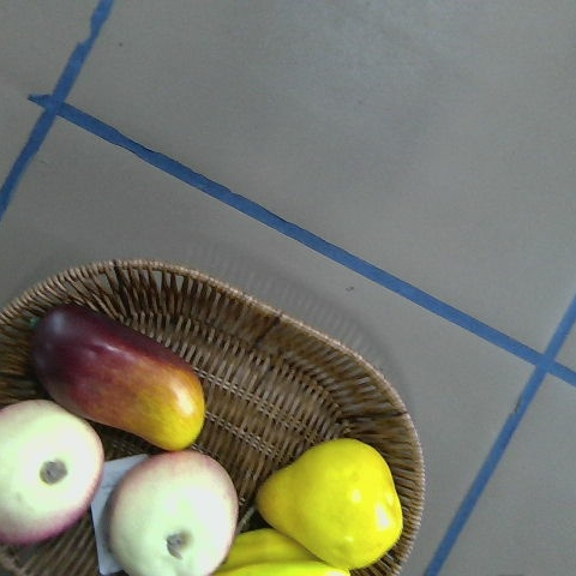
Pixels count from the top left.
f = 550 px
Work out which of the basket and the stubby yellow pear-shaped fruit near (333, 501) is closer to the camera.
the stubby yellow pear-shaped fruit
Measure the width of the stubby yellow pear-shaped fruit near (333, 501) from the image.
7.8 centimeters
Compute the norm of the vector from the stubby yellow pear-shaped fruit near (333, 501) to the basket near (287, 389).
8.3 centimeters
